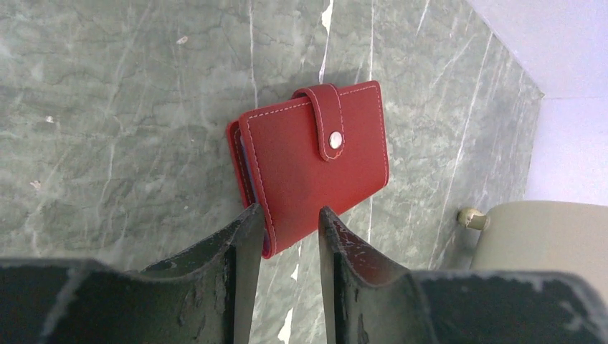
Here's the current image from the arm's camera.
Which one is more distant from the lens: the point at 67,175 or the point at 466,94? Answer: The point at 466,94
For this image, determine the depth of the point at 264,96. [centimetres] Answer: 15.9 cm
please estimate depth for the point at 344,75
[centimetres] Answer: 19.7 cm
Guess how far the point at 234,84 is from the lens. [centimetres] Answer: 14.6 cm
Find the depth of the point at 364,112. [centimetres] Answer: 18.5 cm
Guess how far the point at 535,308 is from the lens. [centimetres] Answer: 3.2 cm
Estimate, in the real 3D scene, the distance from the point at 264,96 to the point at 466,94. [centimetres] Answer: 26.5 cm
